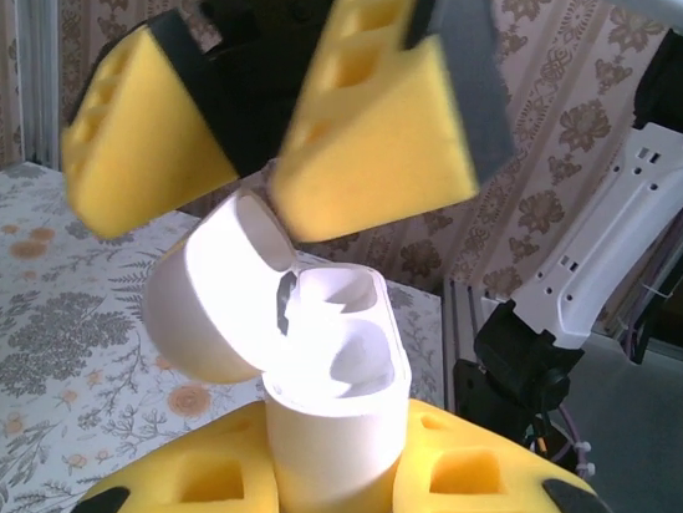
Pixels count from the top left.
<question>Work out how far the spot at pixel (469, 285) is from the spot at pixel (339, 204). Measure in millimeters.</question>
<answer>around 752 mm</answer>
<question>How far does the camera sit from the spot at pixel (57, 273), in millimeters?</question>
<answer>around 559 mm</answer>
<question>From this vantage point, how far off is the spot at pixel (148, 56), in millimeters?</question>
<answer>around 144 mm</answer>
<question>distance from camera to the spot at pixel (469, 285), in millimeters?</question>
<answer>around 808 mm</answer>
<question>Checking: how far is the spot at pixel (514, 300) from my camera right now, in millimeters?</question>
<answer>around 466 mm</answer>
